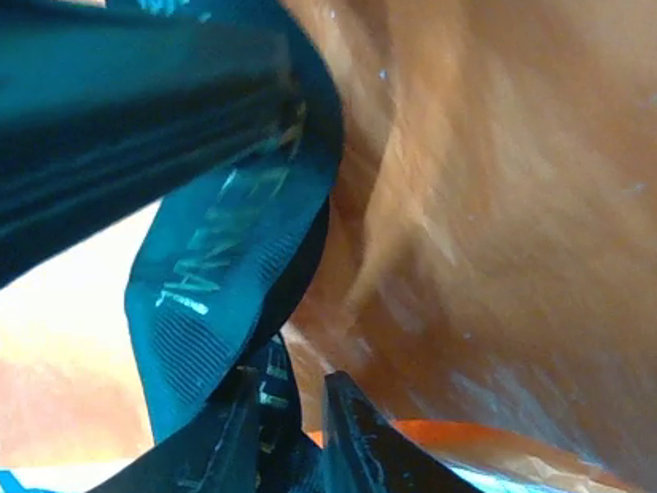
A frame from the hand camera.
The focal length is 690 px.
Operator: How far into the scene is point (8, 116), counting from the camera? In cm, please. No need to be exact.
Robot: 6 centimeters
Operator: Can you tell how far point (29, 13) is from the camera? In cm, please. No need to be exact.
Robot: 8 centimeters
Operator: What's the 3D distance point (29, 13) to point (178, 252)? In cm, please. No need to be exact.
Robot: 5 centimeters
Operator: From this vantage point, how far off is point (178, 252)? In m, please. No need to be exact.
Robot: 0.12 meters
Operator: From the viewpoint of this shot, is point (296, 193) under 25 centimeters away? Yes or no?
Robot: Yes
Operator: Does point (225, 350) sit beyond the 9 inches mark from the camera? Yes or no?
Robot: No
